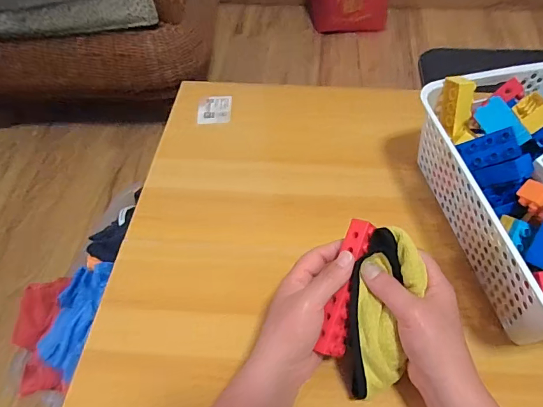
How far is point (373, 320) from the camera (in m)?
0.364
